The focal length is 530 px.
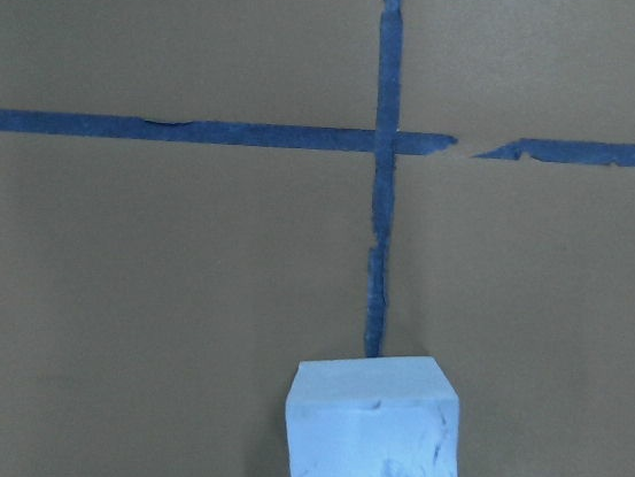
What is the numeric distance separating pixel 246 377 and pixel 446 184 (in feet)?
0.399

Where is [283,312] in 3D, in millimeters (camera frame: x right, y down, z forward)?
(-15, 32, 233)

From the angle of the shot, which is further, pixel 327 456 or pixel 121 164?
pixel 121 164

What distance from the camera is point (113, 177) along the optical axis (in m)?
0.236

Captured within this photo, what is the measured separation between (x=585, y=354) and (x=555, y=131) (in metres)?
0.098

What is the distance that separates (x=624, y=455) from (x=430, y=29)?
0.670 ft

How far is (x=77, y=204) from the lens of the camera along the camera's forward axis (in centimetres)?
23.7

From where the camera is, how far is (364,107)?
0.761 feet

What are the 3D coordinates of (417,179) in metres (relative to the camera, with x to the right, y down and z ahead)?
(0.044, -0.026, 0.231)

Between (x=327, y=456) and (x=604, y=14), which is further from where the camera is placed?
(x=604, y=14)

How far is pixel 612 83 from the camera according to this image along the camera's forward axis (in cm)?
22.8

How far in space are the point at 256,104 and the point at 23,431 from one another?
177 millimetres

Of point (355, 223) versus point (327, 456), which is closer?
point (327, 456)

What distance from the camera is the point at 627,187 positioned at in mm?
227

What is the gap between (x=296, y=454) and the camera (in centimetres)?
16.8

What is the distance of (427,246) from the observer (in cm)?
23.1

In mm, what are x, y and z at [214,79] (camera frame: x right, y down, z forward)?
(-45, -70, 235)

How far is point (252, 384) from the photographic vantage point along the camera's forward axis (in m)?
0.233

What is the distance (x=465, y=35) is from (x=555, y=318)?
5.11 inches

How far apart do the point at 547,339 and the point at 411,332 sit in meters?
0.059

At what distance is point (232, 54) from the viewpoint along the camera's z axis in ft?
0.769
